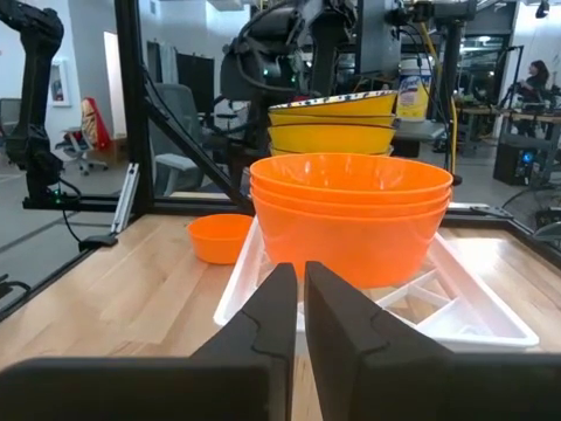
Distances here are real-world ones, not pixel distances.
Based on this photo, what's the distance between the spot at pixel (x=490, y=151) and the spot at pixel (x=85, y=135)? Roughly is fine.
~222 inches
Depth to the spot at pixel (x=490, y=151), please. Roughly is fine.
~222 inches
Of the spot at pixel (x=85, y=135) and the spot at pixel (x=205, y=278), which has the smaller depth?
the spot at pixel (x=205, y=278)
